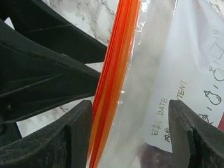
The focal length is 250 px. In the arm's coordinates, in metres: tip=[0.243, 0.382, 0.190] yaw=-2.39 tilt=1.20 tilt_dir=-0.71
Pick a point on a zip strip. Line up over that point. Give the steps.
Zip strip: pixel (122, 40)
Going straight down, the gripper lands at: (141, 110)
Gap right in the image: about -0.003 m
Gap up in the image: about 0.039 m
Image right, in the arm's axes = (cos(yaw), sin(yaw)) = (cos(-2.39), sin(-2.39)) = (-0.731, -0.683)
Image up, in the arm's axes = (-sin(yaw), cos(yaw)) = (0.683, -0.731)
Move = gap right * image right + gap up * image up = -0.003 * (-0.731, -0.683) + 0.039 * (0.683, -0.731) = (0.029, -0.026) m
New position = tip + move = (0.243, 0.382) + (0.029, -0.026) = (0.272, 0.356) m
Length of the move = sqrt(0.029^2 + (-0.026)^2) = 0.039 m
Lined up before moving (within 0.02 m)? 0.039 >= 0.02, so no
